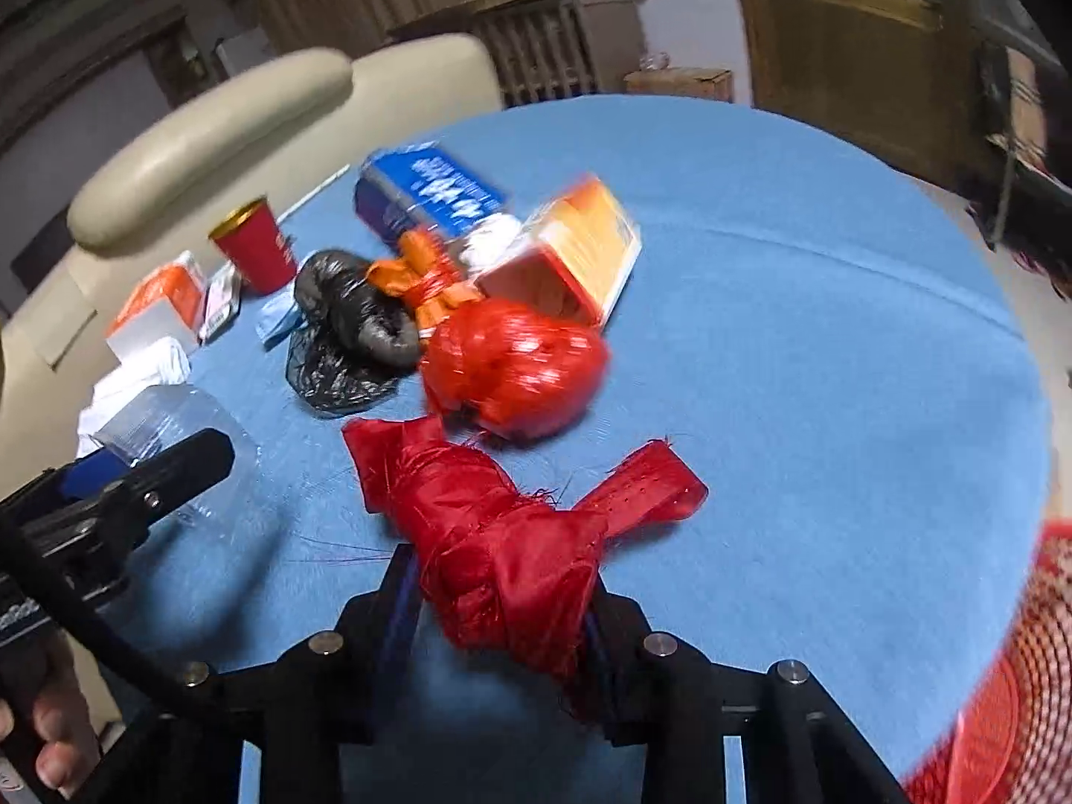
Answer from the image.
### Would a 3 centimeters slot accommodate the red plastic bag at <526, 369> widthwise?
no

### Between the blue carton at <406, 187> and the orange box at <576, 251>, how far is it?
Straight line: 11.2 centimeters.

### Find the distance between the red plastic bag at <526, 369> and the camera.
Roughly 16.4 centimeters.

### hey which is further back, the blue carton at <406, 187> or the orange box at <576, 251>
The blue carton, by depth.

